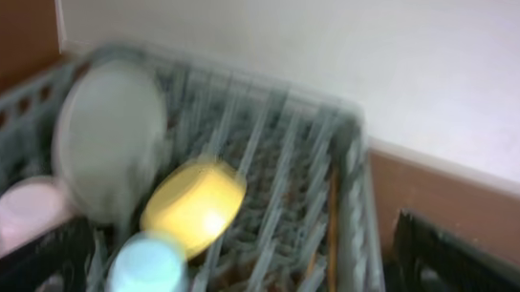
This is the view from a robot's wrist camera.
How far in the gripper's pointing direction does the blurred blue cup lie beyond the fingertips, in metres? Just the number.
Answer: 0.103
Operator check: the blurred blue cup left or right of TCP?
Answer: left
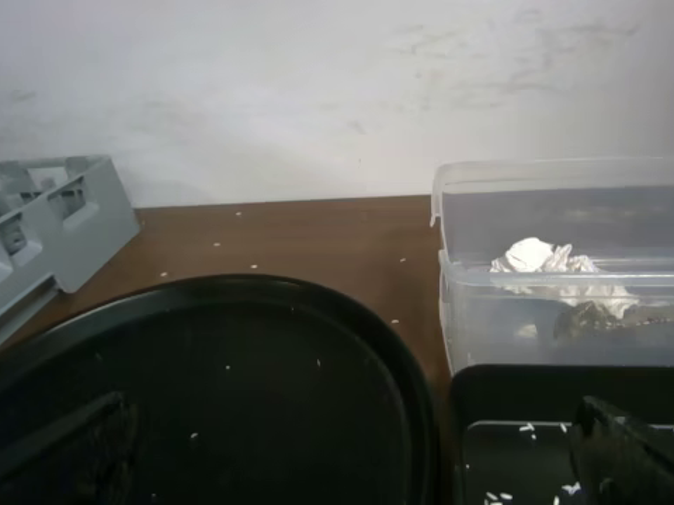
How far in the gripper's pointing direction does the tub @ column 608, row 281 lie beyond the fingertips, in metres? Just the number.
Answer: 0.147
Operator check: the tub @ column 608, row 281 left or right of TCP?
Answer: right
